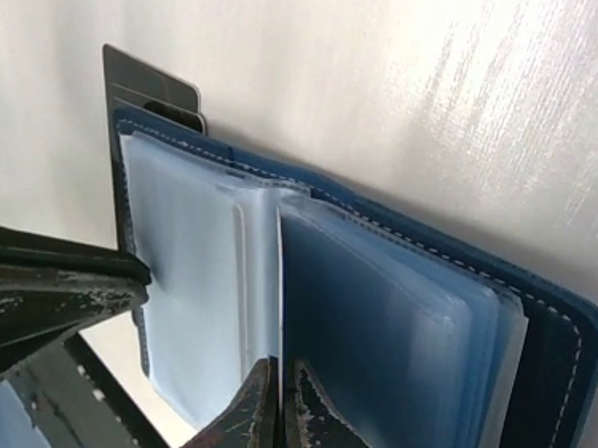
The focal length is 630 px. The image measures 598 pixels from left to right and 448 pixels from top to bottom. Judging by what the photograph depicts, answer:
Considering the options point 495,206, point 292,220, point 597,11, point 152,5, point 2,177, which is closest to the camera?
point 597,11

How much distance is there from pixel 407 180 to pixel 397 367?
38mm

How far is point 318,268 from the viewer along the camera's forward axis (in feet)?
0.442

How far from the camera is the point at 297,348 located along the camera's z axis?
0.150 meters

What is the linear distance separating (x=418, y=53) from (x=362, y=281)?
4.4 centimetres

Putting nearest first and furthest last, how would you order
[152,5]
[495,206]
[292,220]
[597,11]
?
[597,11] < [495,206] < [292,220] < [152,5]

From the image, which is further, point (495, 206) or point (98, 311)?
point (98, 311)

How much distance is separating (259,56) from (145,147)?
0.050m

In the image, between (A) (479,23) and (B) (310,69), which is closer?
(A) (479,23)

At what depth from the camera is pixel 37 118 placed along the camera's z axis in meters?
0.270

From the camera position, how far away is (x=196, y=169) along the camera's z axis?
0.163 meters

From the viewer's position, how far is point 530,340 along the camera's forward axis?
10.9 centimetres

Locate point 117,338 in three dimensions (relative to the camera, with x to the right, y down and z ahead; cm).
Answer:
(-8.2, 5.2, 27.6)

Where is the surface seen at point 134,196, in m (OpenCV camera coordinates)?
(-0.052, -0.008, 0.198)

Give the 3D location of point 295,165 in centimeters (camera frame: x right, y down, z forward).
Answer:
(-0.1, -1.4, 15.1)

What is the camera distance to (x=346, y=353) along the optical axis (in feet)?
0.431

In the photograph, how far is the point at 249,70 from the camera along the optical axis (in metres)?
0.157

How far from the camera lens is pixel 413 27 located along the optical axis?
118 mm

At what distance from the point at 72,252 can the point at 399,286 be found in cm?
11.4

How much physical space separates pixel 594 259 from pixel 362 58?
2.33 inches

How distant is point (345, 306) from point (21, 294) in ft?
0.351

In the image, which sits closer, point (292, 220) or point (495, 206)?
point (495, 206)

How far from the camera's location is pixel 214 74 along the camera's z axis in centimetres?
16.8
